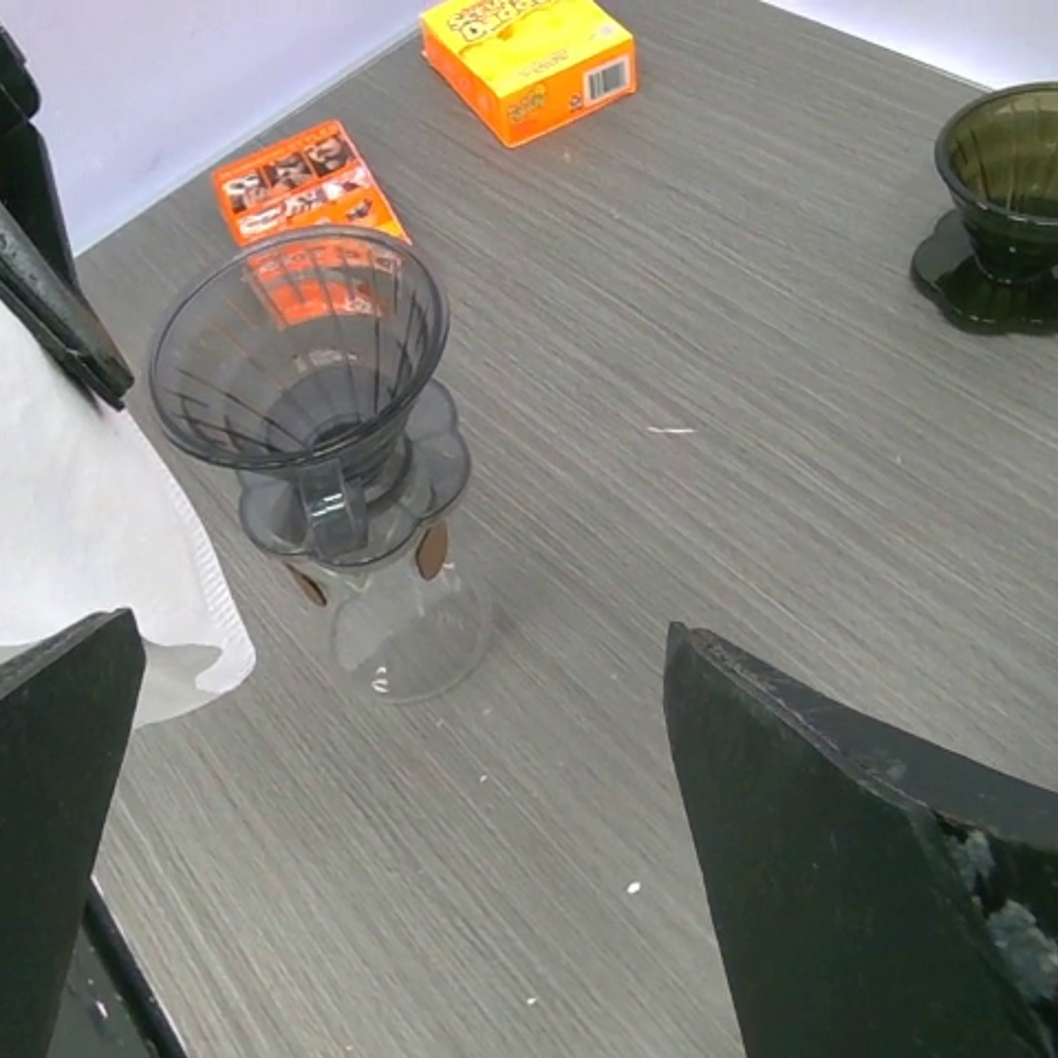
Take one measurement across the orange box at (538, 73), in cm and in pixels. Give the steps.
True span ≈ 13.9 cm
Edges: (441, 73), (633, 73)
Apparent span = 633 - 441 = 192 px
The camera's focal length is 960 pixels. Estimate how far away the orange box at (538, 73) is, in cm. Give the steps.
Distance = focal length × true span / apparent span = 960 × 13.9 / 192 = 69.5 cm
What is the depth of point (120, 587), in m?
0.17
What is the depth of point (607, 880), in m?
0.41
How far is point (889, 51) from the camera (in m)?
0.64
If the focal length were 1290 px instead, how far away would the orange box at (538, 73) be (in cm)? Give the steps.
Distance = focal length × true span / apparent span = 1290 × 13.9 / 192 = 93.4 cm
